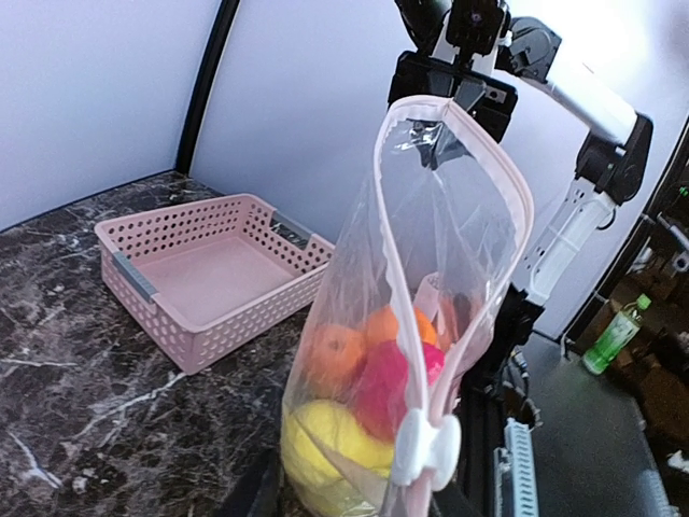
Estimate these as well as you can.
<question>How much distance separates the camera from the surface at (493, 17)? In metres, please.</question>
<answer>About 0.194 m.</answer>
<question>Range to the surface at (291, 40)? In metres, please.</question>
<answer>Estimated at 0.691 m.</answer>
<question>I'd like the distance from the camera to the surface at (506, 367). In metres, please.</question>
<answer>The depth is 0.573 m.</answer>
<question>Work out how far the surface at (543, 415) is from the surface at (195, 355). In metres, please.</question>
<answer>Close to 0.534 m.</answer>
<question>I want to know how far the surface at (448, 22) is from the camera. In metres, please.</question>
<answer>Close to 0.216 m.</answer>
